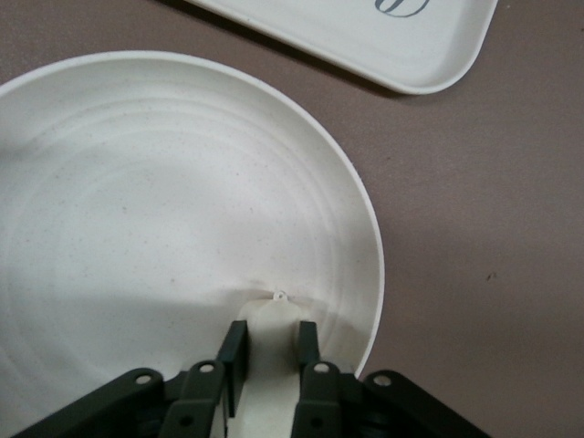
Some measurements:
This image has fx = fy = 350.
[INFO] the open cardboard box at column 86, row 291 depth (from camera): Not in frame
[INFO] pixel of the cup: Not in view
